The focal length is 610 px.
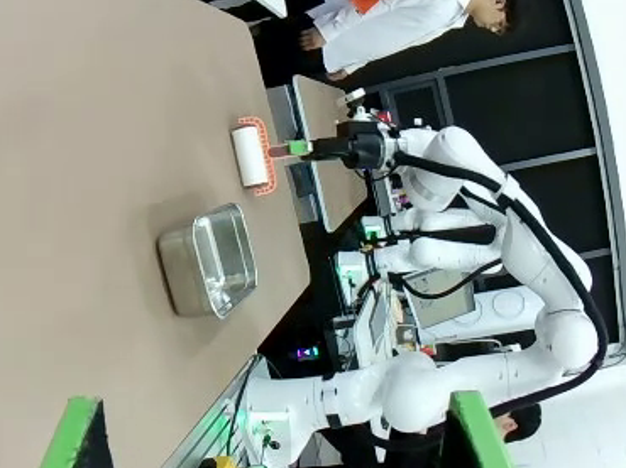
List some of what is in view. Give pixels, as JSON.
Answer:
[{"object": "pan", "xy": [205, 261]}]

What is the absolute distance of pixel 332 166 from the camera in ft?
8.38

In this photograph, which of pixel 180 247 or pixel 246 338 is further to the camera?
pixel 246 338

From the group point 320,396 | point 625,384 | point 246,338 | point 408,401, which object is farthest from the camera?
point 625,384

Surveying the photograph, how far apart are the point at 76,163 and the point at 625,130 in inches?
179.77

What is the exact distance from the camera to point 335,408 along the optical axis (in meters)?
1.18

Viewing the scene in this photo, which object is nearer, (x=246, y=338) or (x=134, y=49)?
(x=134, y=49)

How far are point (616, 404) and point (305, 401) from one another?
386.8 centimetres

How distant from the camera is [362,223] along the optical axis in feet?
9.68

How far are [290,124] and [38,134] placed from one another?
1.86 metres

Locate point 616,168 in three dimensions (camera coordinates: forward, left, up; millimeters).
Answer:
(4328, -2343, 506)

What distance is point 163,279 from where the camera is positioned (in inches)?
28.09

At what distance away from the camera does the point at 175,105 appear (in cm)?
83.7

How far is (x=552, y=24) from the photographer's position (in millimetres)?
4374

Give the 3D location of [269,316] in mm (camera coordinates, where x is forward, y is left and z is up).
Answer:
(1049, 73, -143)

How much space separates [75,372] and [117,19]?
0.44 metres

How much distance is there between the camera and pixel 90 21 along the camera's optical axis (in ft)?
2.13

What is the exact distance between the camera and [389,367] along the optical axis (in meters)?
1.19
